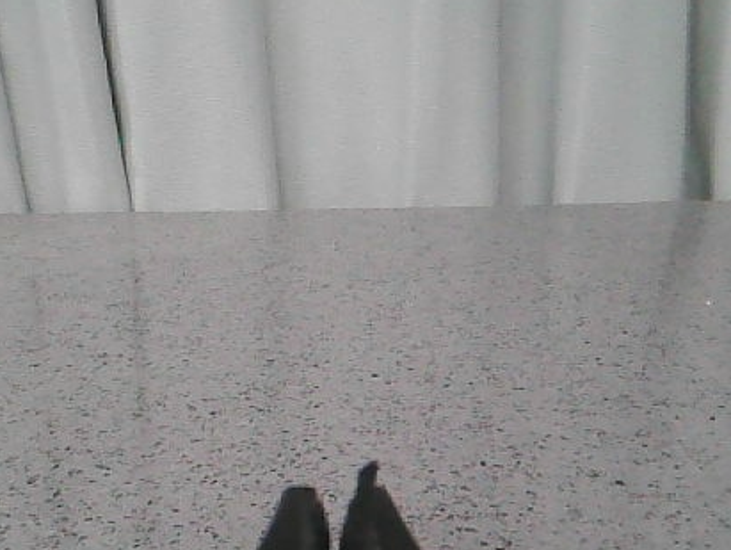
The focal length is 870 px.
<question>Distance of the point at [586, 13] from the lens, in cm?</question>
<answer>59.3 cm, roughly.</answer>
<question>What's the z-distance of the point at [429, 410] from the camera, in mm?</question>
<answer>Looks like 350 mm.</answer>
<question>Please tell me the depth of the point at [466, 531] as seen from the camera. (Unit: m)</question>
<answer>About 0.275 m.</answer>
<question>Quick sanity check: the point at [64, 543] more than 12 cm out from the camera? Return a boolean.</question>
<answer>True</answer>
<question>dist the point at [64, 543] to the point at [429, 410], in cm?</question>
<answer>Around 14.7 cm.</answer>
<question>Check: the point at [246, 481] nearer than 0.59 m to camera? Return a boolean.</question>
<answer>True</answer>
